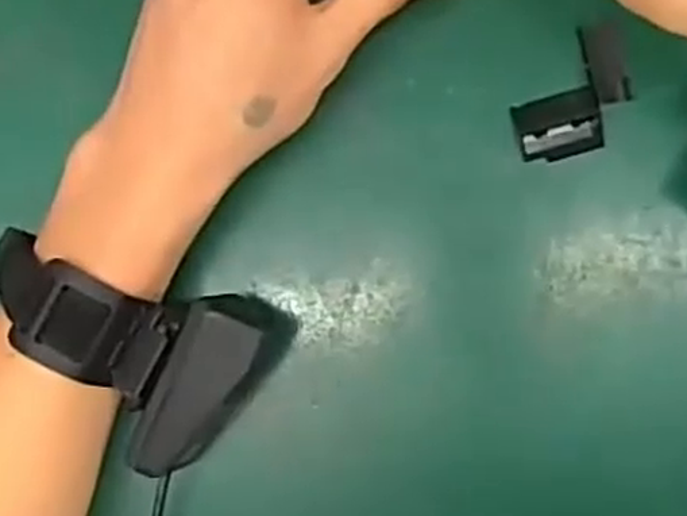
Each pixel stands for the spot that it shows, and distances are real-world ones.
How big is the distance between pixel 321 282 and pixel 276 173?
1.85 inches

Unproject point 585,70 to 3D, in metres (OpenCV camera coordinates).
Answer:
(0.095, -0.074, 0.381)

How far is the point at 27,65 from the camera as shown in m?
0.409

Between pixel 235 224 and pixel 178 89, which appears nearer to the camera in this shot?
pixel 178 89

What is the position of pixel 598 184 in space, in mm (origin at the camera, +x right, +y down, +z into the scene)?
(102, -29, 386)

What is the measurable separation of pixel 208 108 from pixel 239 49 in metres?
0.023

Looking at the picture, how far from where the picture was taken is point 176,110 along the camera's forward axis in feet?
1.106

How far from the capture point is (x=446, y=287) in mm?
390

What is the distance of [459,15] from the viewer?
376 mm

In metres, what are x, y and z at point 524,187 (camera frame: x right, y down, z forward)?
(0.072, -0.028, 0.386)

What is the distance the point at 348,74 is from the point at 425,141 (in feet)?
0.130

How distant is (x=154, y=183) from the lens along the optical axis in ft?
1.117

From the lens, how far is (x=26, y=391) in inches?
13.57

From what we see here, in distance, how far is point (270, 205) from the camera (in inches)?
14.87

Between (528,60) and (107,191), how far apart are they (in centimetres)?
16.8

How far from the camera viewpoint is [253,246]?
0.378 metres

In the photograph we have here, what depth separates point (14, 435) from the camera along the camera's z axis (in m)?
0.344

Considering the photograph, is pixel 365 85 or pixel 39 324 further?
pixel 365 85

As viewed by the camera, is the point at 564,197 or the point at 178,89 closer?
the point at 178,89

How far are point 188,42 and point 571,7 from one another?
0.493 feet

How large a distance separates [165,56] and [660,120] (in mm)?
193
